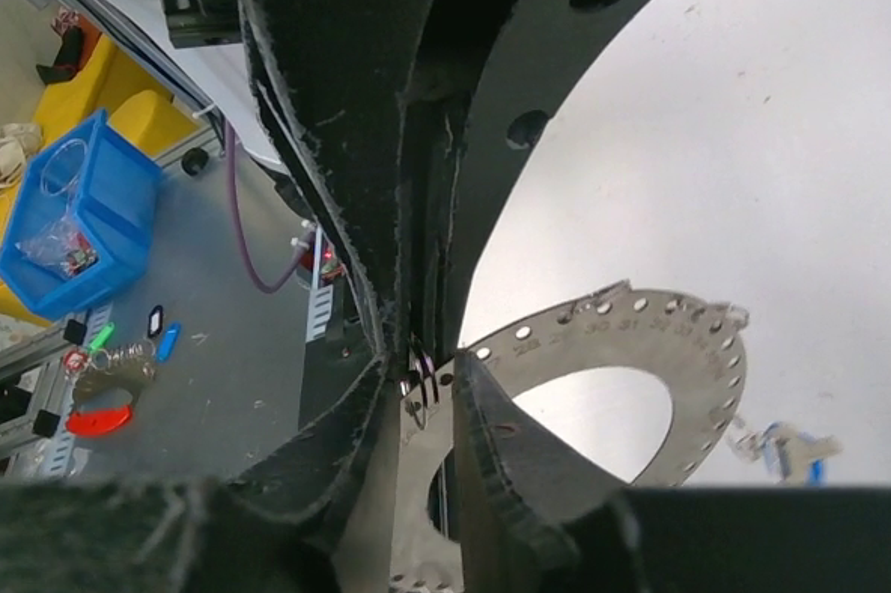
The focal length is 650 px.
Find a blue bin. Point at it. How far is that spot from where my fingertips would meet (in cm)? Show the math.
Where the fingertips would meet: pixel (425, 365), depth ≈ 14.9 cm
Blue bin: pixel (95, 179), depth ≈ 79.8 cm
Ahead = object depth - fingertip depth = 79.8 - 14.9 = 64.9 cm
Right of the fingertips ≈ -41.4 cm
Down from the fingertips ≈ -15.0 cm
Distance = sqrt(ahead^2 + right^2 + down^2) = sqrt(64.9^2 + (-41.4)^2 + (-15.0)^2) = 78.4 cm
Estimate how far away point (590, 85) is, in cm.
57.2
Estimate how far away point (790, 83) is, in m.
0.47
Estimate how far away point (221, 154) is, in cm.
86.0
